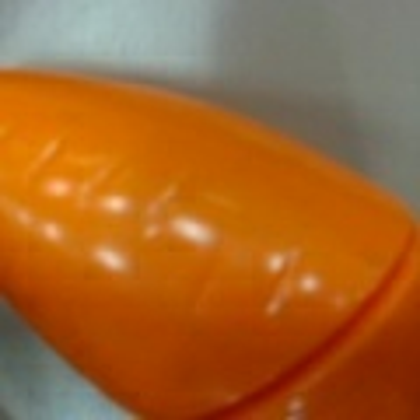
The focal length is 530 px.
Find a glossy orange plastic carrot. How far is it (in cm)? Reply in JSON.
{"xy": [194, 264], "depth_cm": 4.3}
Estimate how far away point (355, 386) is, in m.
0.044
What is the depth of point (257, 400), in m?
0.044
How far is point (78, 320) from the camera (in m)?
0.046
